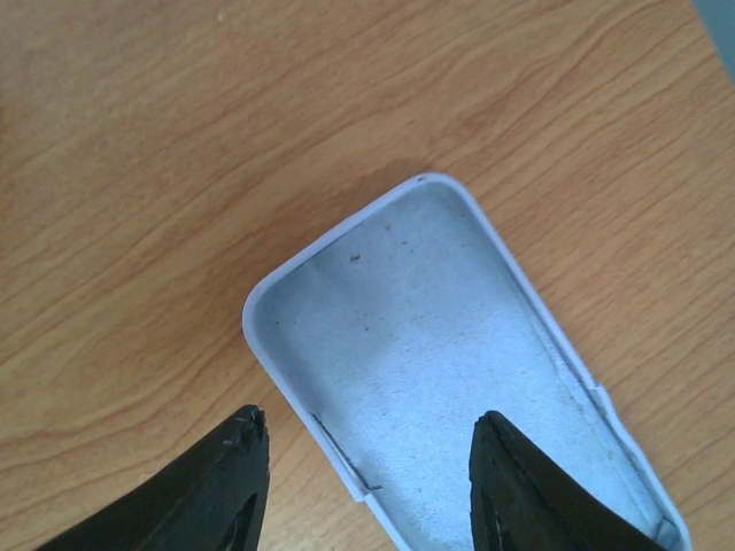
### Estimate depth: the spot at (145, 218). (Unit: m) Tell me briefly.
It's about 0.128 metres away.

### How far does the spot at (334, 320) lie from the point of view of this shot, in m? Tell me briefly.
0.131 metres or so.

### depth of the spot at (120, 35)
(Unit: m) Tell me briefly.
I'd estimate 0.127 metres.

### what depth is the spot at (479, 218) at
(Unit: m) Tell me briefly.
About 0.133 metres.

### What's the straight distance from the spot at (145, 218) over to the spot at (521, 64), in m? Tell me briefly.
About 0.127 metres.

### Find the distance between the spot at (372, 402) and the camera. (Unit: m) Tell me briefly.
It's about 0.134 metres away.

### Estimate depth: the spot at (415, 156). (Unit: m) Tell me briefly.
It's roughly 0.140 metres from the lens.

